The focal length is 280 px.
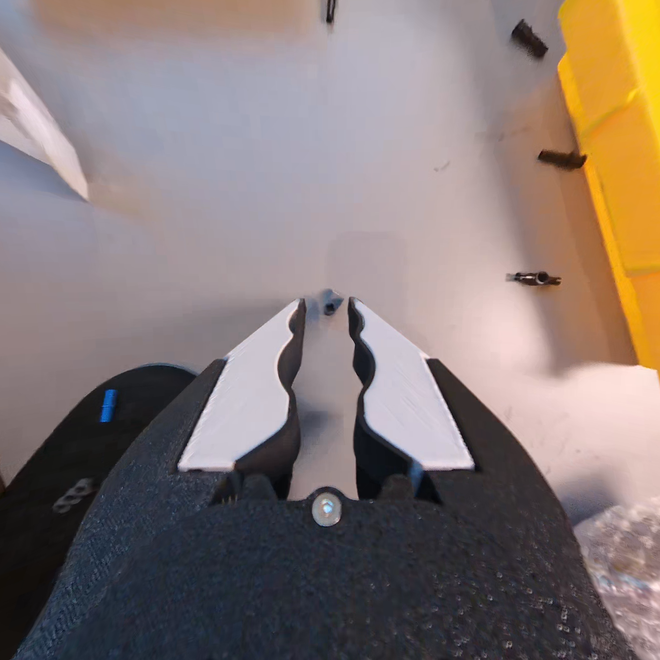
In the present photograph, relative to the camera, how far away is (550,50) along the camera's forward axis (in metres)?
0.169

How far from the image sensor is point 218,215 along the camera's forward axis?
0.168m

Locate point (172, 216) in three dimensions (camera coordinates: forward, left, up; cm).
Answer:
(16.8, 9.6, 6.9)

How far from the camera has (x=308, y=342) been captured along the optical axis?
0.545 feet

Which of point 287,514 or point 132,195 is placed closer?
point 287,514

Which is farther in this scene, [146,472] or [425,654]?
[146,472]

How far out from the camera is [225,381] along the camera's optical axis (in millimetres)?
85

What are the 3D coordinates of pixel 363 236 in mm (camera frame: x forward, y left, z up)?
(168, -20, 56)

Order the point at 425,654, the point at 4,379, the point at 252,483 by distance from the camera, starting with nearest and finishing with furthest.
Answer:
the point at 425,654 → the point at 252,483 → the point at 4,379

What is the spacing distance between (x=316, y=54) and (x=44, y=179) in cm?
18.2

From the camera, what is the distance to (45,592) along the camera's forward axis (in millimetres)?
143

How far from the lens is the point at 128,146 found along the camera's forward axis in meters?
0.169

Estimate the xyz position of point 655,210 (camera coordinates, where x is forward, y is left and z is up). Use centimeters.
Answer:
(12.1, -14.2, 5.2)

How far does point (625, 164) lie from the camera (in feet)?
0.420

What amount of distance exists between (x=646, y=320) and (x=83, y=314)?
30.7 cm

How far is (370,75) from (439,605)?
234mm

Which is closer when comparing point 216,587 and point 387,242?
point 216,587

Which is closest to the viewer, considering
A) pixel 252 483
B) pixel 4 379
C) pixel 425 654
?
pixel 425 654

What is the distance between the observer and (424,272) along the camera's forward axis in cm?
16.7

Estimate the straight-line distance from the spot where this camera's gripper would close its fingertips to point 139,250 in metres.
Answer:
0.121

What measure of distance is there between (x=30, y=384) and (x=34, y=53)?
0.203m

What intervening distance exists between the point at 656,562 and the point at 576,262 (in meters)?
0.147

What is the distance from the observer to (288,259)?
0.167 metres

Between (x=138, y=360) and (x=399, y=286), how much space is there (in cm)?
16.3

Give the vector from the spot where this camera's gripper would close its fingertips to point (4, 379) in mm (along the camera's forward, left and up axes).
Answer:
(13, 195, -44)

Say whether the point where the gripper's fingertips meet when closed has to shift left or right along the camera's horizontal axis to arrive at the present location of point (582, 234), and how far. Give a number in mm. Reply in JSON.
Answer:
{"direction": "right", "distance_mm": 151}

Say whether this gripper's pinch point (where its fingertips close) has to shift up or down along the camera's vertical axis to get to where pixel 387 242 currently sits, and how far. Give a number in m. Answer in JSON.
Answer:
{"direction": "up", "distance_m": 0.039}
